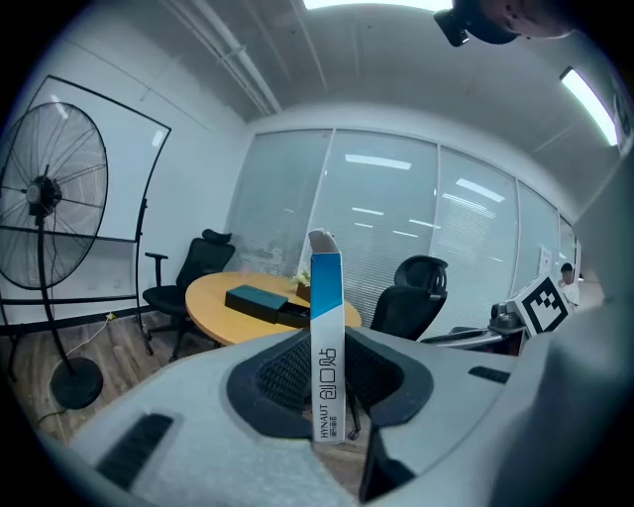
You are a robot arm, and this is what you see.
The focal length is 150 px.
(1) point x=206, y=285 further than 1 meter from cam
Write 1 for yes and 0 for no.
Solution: 0
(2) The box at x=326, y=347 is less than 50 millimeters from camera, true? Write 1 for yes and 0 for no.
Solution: 0
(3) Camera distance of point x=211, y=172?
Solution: 136.4 centimeters
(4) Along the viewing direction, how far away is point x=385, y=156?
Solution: 121.0 centimeters
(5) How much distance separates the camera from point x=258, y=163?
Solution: 155.4 centimeters
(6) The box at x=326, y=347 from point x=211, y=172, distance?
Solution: 203.9 centimeters
